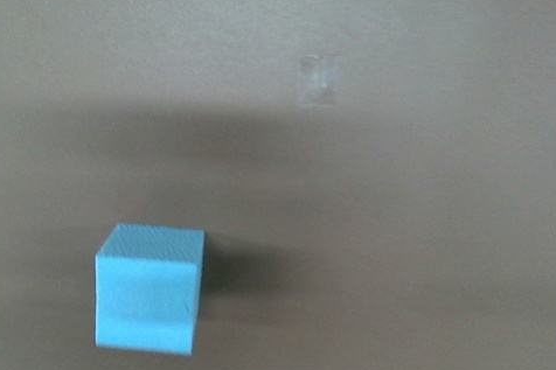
Question: Across, is the blue block at 147,288 bigger than 0.04 m?
Options: No | Yes
Answer: Yes

Question: camera to the blue block at 147,288 distance pls
Options: 0.275 m | 0.429 m | 0.668 m
Answer: 0.275 m

